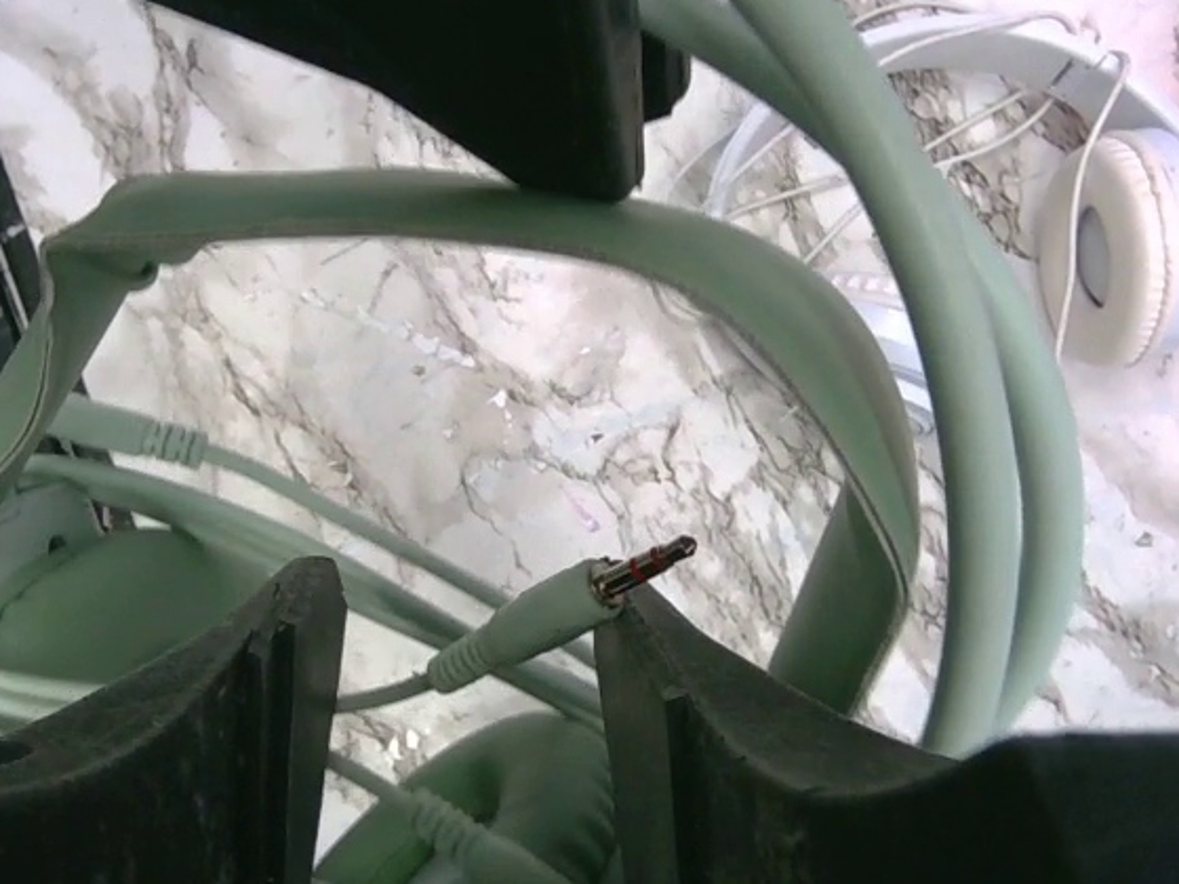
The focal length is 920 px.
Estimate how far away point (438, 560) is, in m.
0.41
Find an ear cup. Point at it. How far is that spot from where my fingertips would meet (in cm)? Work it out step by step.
Where the fingertips would meet: at (465, 578), depth ≈ 14.9 cm
Ear cup: at (1146, 215), depth ≈ 33.0 cm
Forward = object depth − fingertip depth = 33.0 − 14.9 = 18.1 cm
Right of the fingertips ≈ 24.2 cm
Down from the fingertips ≈ -10.9 cm
Distance = √(forward² + right² + down²) = √(18.1² + 24.2² + (-10.9)²) = 32.1 cm
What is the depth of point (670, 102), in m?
0.10
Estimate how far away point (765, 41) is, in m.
0.07
